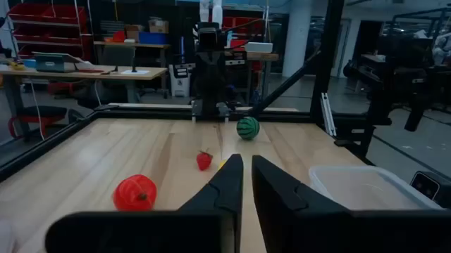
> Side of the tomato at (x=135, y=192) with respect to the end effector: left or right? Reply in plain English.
Horizontally, the tomato at (x=135, y=192) is offset from the gripper to the left.
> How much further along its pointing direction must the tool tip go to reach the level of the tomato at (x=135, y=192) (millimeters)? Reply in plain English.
The remaining forward travel before the fingers are even with the tomato at (x=135, y=192) is 171 mm.
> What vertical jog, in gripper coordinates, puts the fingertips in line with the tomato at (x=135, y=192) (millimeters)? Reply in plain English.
The up/down move of the end effector in its own frame that lines it up with the tomato at (x=135, y=192) is 138 mm down.
